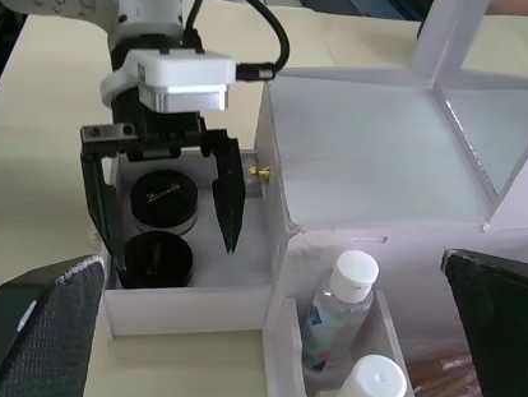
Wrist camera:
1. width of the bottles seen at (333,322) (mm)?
~31 mm
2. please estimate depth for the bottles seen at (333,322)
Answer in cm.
~28.4 cm
